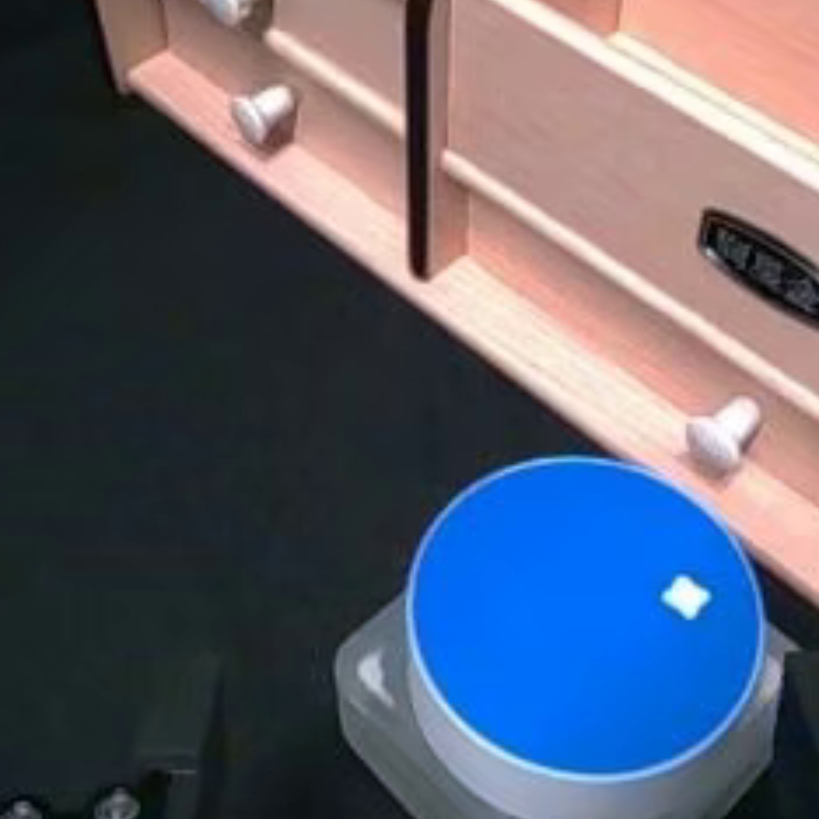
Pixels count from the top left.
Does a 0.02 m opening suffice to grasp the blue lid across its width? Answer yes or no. No
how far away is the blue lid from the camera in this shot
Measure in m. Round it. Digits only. 0.21
